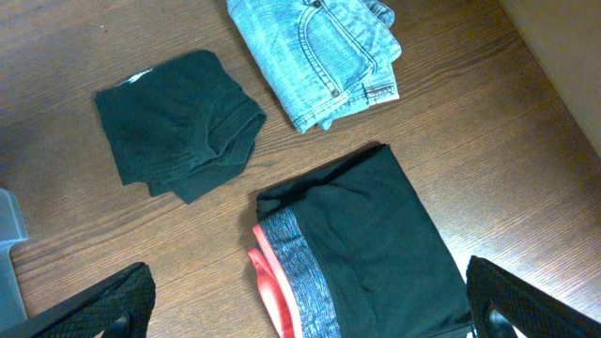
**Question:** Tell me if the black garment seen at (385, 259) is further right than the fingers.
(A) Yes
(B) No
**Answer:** A

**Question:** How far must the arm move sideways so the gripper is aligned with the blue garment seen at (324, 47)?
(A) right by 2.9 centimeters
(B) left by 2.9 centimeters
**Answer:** A

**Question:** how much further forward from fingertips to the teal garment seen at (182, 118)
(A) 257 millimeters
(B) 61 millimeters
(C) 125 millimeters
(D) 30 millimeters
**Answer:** A

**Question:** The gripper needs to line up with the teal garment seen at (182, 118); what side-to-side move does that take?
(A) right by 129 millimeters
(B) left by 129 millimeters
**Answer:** B

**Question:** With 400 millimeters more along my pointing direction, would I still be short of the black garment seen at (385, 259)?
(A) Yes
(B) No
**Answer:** B

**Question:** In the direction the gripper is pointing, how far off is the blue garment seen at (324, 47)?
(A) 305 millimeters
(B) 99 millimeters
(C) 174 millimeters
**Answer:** A

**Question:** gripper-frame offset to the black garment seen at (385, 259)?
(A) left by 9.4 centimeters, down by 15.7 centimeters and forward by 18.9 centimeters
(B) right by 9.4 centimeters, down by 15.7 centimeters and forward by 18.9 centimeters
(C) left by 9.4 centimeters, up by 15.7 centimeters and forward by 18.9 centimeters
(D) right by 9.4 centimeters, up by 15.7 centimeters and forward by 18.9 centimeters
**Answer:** B

